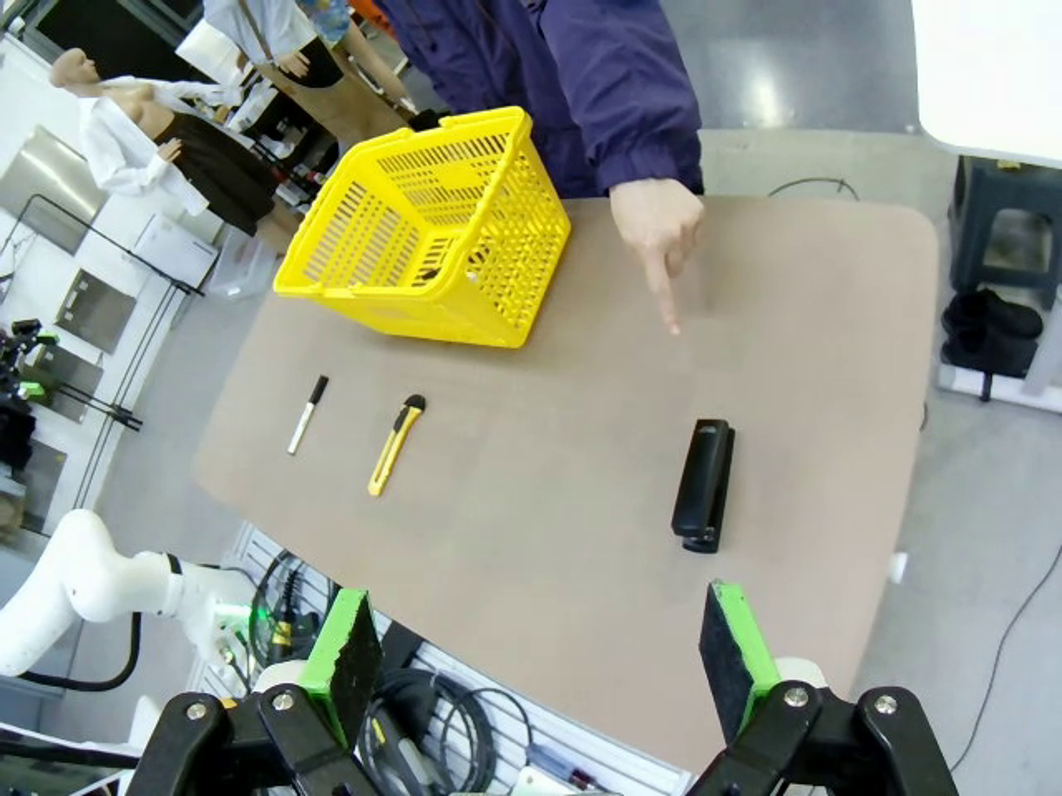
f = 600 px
- Using the black stapler located at x=706, y=476 as the anchor, say whether the basket located at x=433, y=236 is right or left of it in the image.
A. left
B. right
- A.
- The basket located at x=433, y=236 remains still. In the picture, must the black stapler located at x=706, y=476 travel down or up to get to it?
A. down
B. up
- B.
- Suppose the black stapler located at x=706, y=476 doesn't move. Would the basket located at x=433, y=236 have to travel farther from the camera or closer to the camera to reach it?
A. closer
B. farther
- A.
